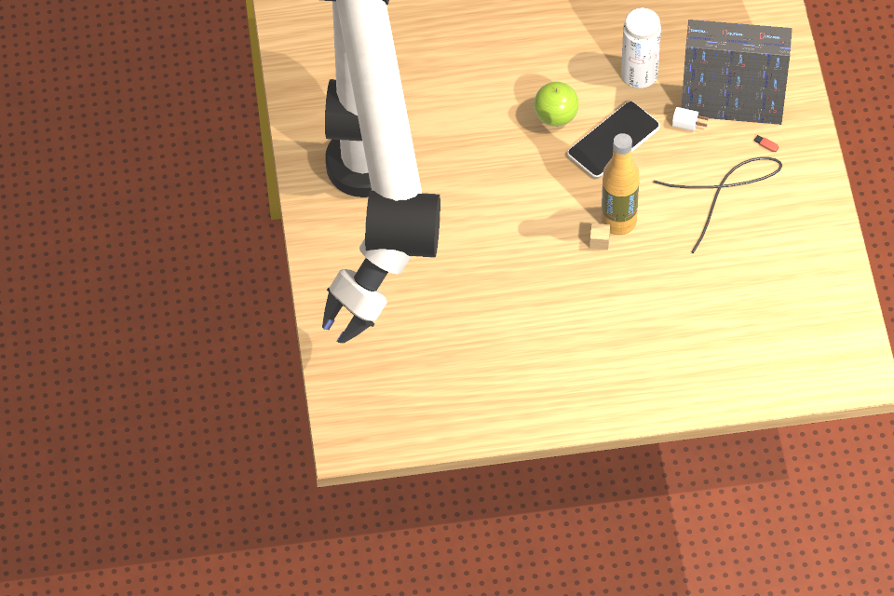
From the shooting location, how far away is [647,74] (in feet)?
18.035

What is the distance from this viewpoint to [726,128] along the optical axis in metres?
5.488

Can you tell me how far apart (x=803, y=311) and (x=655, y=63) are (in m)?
0.520

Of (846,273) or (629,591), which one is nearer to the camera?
(846,273)

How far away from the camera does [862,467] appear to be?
20.007 ft

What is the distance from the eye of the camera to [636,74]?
5.495m

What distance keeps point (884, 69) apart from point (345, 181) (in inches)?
63.91

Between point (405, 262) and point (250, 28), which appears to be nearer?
point (405, 262)

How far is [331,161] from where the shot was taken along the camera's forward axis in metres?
5.423

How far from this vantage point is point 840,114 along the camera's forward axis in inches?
257.32

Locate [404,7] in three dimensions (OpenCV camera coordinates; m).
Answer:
(-0.074, -0.508, 5.637)

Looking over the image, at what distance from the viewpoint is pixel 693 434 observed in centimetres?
518.6

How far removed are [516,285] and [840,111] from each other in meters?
1.439

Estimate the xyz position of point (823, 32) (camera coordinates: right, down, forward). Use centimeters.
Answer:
(77.8, -54.9, 664.7)

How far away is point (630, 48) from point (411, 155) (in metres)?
0.588

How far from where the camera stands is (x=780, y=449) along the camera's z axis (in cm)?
612.3

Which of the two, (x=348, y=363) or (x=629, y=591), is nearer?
(x=348, y=363)
